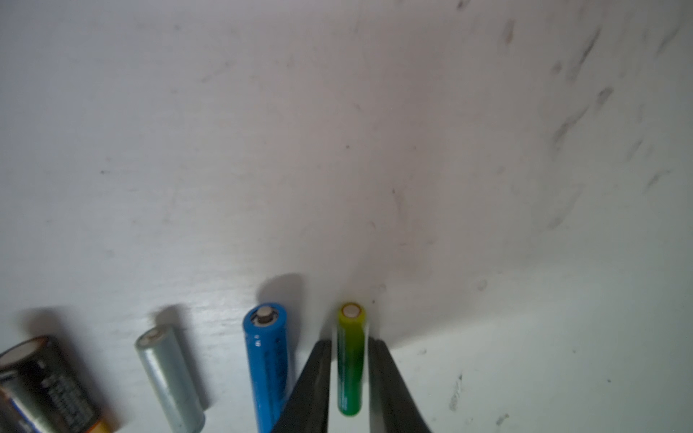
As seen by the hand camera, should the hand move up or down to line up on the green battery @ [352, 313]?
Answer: In my own camera frame, to point at the green battery @ [352, 313] I have to go up.
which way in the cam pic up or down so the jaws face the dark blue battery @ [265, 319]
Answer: To aim directly at the dark blue battery @ [265, 319], the end effector must shift, in its own camera frame, up.
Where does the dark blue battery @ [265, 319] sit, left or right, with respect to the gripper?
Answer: From the hand's current position, the dark blue battery @ [265, 319] is to the left.
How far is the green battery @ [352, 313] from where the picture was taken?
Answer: From where the picture was taken, the green battery @ [352, 313] is about 84 millimeters away.
